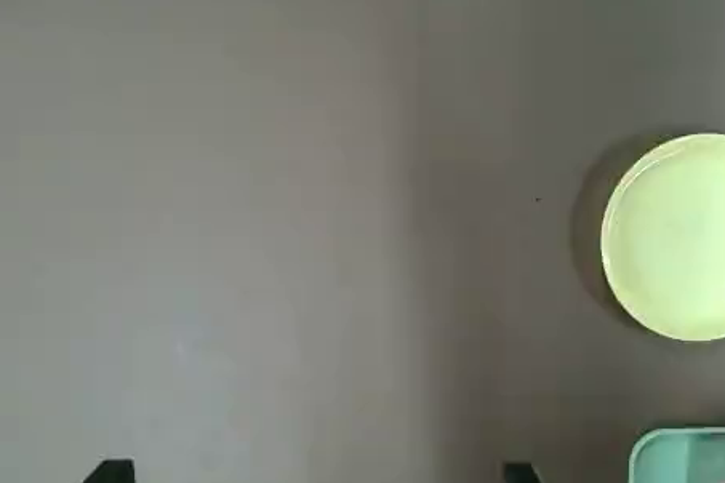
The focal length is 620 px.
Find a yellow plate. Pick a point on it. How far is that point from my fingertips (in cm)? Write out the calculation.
Where the fingertips would meet: at (322, 472), depth ≈ 15.6 cm
Yellow plate: at (701, 229), depth ≈ 56.7 cm
Forward = object depth - fingertip depth = 56.7 - 15.6 = 41.1 cm
Right of the fingertips ≈ 32.7 cm
Down from the fingertips ≈ -8.9 cm
Straight-line distance = √(forward² + right² + down²) = √(41.1² + 32.7² + (-8.9)²) = 53.3 cm
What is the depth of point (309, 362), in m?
0.57
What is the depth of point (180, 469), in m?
0.58
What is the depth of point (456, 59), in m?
0.55
